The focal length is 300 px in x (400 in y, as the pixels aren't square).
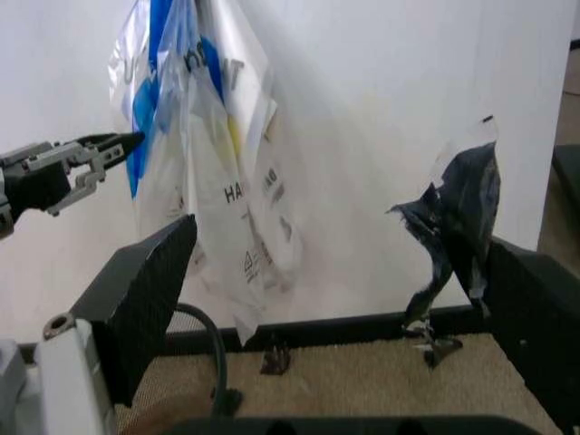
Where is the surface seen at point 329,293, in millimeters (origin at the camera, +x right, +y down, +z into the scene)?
(89, 109, 592)

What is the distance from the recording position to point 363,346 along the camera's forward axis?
1.999ft

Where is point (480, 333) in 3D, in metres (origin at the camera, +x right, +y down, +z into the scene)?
(0.384, 0.166, 0.571)

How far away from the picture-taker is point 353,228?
0.539 metres

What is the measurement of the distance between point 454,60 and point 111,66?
1.779ft

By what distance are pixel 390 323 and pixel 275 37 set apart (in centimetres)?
45.3

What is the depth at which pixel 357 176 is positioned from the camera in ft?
1.660

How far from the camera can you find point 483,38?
417 mm

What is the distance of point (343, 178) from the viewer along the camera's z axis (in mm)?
511

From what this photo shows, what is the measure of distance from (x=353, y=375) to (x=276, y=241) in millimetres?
269

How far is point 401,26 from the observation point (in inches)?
16.73

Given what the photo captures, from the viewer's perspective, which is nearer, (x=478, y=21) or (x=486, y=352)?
(x=478, y=21)

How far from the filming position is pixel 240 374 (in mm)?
628

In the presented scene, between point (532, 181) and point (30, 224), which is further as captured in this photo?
point (30, 224)

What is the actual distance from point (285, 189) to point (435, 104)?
26.2 centimetres

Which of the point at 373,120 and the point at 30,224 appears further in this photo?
the point at 30,224

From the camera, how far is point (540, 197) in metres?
0.480
